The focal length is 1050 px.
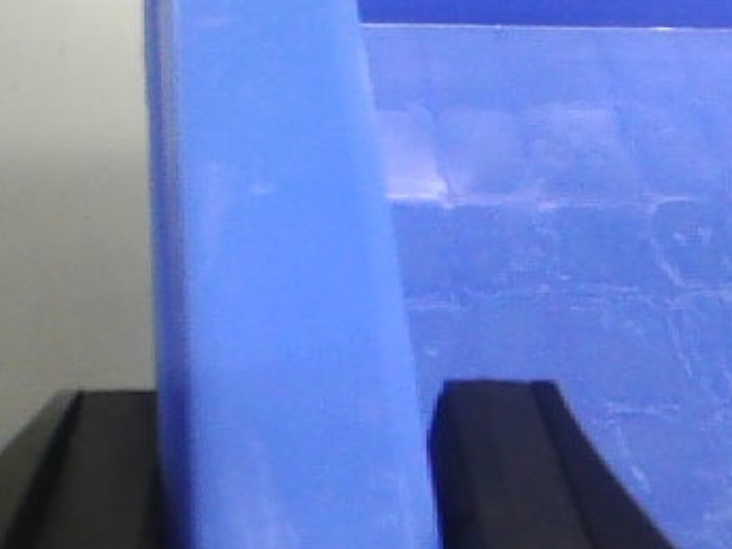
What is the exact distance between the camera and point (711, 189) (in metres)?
0.319

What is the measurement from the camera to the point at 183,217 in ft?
0.290

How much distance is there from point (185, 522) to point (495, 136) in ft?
0.791

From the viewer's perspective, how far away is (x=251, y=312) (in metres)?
0.087

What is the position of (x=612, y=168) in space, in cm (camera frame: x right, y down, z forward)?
(7.2, -3.1, 31.4)

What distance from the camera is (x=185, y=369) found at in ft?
0.282

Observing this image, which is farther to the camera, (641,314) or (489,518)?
(641,314)

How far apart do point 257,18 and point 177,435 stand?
0.123 ft

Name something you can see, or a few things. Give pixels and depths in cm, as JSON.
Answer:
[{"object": "blue bin", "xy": [268, 238], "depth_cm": 8.9}]

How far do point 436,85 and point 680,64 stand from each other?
79mm

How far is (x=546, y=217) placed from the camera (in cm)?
30.5

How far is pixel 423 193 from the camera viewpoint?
304 mm

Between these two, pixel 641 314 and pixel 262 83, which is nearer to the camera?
pixel 262 83

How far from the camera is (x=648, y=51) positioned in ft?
1.085

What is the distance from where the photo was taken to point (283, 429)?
84 mm

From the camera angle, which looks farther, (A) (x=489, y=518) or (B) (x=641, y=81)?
(B) (x=641, y=81)

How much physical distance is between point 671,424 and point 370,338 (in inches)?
8.59

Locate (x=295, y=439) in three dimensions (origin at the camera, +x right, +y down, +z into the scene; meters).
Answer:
(-0.006, 0.013, 0.084)
